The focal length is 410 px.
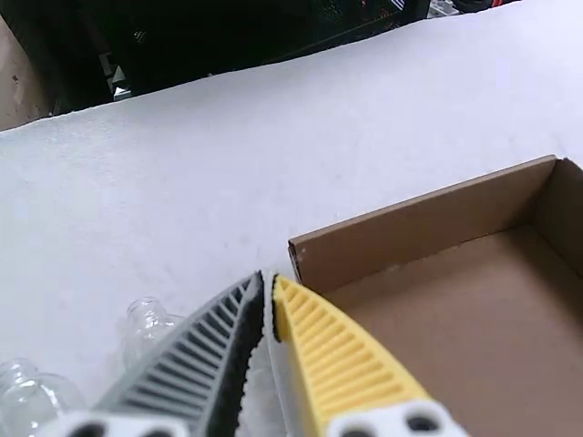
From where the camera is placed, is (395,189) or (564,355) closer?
(564,355)

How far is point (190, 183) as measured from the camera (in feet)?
1.040

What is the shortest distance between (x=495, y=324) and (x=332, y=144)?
7.17 inches

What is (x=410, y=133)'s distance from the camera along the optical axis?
33.6cm

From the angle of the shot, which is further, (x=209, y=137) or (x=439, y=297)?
(x=209, y=137)

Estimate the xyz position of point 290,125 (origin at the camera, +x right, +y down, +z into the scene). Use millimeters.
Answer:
(0, -82, 359)

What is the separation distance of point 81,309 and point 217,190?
12.0 cm

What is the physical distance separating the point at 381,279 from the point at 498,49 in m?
0.314

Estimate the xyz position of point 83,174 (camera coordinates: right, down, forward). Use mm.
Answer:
(-168, -37, 337)

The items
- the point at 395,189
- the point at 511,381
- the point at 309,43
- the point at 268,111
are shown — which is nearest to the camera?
the point at 511,381

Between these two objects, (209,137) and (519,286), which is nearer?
(519,286)

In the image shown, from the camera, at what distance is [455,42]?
0.432 metres

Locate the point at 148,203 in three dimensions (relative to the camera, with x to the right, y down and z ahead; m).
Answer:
(-0.105, -0.012, 0.306)

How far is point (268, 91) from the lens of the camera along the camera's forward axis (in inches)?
15.71

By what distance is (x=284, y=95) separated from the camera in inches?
15.41

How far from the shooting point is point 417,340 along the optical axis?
21.2cm

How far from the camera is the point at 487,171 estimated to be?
0.982 ft

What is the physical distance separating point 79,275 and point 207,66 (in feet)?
1.051

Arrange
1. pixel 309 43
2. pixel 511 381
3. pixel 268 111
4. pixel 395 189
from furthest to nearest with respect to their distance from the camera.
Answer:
1. pixel 309 43
2. pixel 268 111
3. pixel 395 189
4. pixel 511 381

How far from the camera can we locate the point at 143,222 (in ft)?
0.963

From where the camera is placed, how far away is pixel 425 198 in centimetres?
20.6

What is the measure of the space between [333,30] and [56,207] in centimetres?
43.1

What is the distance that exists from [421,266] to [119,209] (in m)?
0.215
